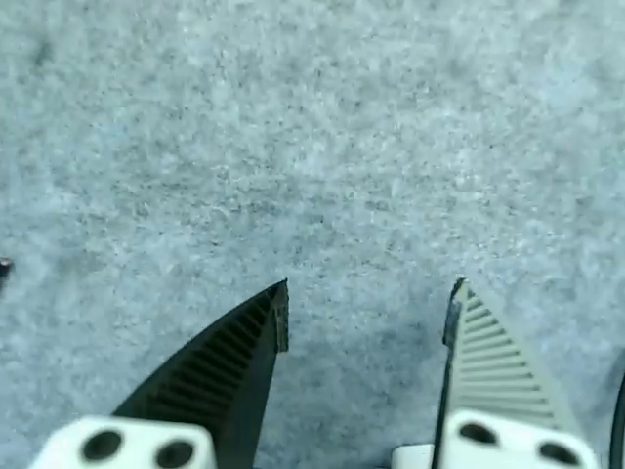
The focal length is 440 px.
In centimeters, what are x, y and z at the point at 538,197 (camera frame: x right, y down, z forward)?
(6.7, -1.2, 13.2)

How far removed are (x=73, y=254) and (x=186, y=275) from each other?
0.120 ft

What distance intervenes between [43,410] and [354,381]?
0.116m

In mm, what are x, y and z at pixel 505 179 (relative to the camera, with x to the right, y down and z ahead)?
(57, -17, 131)

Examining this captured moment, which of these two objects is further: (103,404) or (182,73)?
(103,404)

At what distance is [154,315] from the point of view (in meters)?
0.150

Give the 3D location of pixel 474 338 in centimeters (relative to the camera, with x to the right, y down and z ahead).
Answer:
(3.7, 2.3, 10.1)

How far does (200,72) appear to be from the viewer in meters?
0.125

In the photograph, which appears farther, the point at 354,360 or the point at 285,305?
the point at 354,360

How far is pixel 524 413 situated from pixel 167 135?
114 mm

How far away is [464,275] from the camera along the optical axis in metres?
0.141

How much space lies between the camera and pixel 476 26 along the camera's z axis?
0.389 ft

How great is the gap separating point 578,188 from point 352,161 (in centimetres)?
6.7

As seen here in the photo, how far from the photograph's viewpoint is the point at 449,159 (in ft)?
0.426

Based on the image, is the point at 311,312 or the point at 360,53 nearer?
the point at 360,53

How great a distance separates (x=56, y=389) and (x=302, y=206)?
0.375ft

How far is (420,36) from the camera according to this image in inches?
4.73

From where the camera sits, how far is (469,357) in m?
0.096

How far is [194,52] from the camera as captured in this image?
0.124 m

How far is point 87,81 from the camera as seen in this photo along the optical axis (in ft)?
0.415

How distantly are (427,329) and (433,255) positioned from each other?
0.026 m
